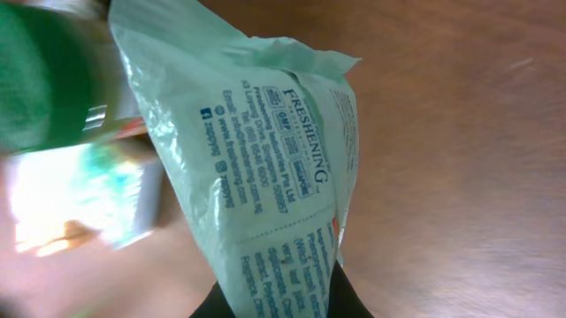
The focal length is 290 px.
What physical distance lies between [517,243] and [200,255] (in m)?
0.199

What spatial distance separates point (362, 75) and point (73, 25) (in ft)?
0.454

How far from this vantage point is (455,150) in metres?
0.134

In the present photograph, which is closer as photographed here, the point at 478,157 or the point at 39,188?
the point at 478,157

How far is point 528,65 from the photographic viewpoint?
0.117 meters

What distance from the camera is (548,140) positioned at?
119mm

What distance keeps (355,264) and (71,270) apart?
12.38 inches

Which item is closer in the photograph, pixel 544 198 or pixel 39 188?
pixel 544 198

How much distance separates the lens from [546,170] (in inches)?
4.81

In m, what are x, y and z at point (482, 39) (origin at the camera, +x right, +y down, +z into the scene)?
(0.086, -0.050, 0.120)

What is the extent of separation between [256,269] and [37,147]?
126mm

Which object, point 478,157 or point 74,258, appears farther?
point 74,258

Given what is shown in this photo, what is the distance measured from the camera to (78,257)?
11.78 inches

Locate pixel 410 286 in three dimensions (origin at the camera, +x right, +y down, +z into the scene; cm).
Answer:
(7.3, 7.2, 15.9)

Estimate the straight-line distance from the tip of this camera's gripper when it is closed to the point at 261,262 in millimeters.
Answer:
35

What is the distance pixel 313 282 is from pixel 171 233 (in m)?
0.195

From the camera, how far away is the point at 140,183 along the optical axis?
0.196 metres

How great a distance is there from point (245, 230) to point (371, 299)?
14.2 centimetres

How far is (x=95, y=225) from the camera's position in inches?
8.86

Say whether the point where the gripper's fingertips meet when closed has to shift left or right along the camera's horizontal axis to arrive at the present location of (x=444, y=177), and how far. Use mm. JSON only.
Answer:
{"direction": "right", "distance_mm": 80}

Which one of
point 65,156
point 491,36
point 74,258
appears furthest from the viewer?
point 74,258

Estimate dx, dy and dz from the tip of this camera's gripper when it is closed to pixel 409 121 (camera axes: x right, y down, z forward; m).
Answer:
(0.063, -0.053, 0.045)

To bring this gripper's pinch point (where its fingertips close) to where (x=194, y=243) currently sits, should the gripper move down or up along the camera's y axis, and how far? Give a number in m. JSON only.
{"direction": "down", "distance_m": 0.032}

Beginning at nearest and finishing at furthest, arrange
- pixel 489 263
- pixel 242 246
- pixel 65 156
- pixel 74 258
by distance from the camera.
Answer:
pixel 242 246
pixel 489 263
pixel 65 156
pixel 74 258

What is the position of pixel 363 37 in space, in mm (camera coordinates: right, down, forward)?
(40, -59, 139)

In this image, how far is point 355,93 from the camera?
0.482 ft

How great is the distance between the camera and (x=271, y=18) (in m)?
0.156
